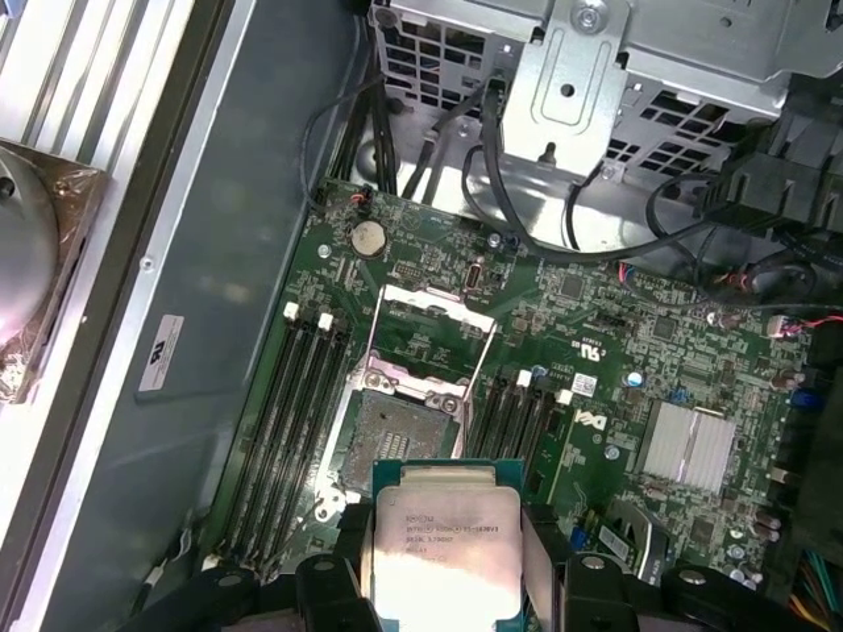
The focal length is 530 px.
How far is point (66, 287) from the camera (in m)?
0.336
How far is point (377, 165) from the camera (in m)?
0.325
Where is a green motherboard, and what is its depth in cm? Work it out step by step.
Position in the image: (584, 362)
Edges: (259, 361), (756, 520)
Size in pixels = √((756 - 259)² + (520 - 361)²) = 522 px
Real size ≈ 30.0 cm
Distance = focal length × real size / size in pixels = 530 × 30.0 / 522 = 30.5 cm
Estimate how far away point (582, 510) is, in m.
0.297
